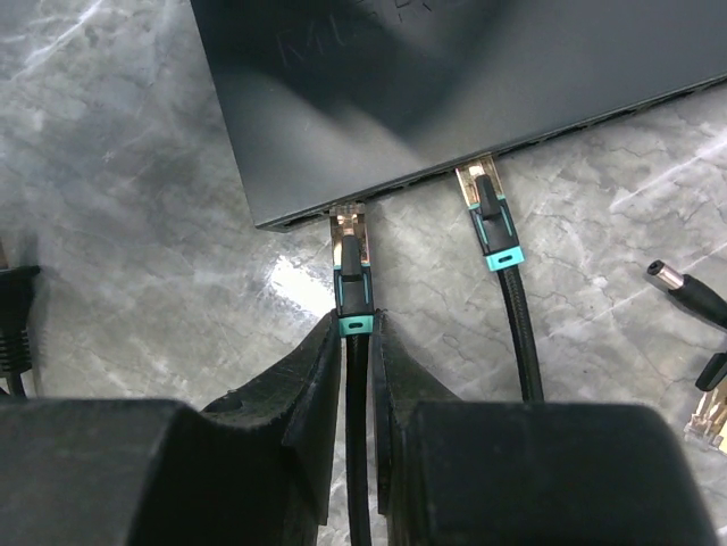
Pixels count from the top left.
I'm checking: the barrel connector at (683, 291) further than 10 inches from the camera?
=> No
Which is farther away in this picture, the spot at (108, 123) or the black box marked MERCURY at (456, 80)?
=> The spot at (108, 123)
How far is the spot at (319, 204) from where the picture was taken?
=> Approx. 5.5 inches
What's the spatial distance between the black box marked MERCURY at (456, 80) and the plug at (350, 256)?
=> Approx. 2.4 inches
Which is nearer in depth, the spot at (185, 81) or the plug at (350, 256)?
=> The plug at (350, 256)
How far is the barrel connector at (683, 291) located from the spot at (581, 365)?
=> Approx. 1.5 inches
